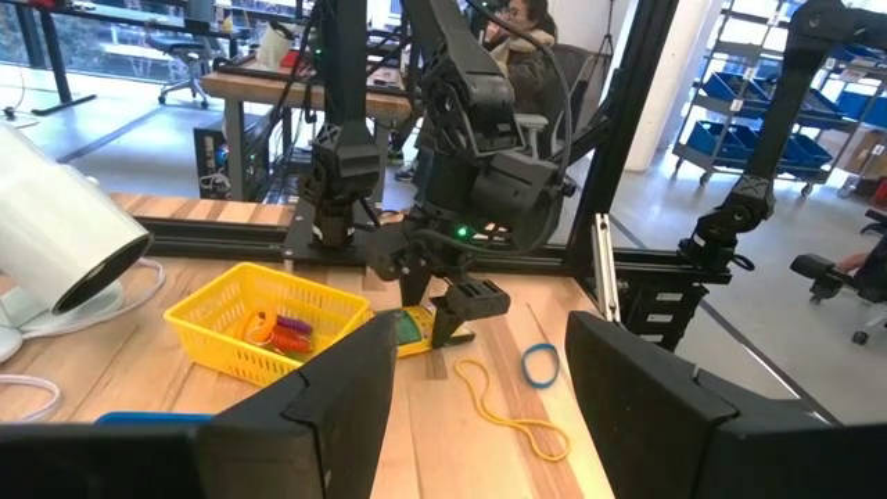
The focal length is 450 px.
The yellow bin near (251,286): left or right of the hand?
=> Left.
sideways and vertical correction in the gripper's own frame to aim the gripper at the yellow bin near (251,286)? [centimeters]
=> Left by 22.2cm, down by 14.2cm.
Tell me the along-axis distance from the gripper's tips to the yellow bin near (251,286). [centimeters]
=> 34.5cm.
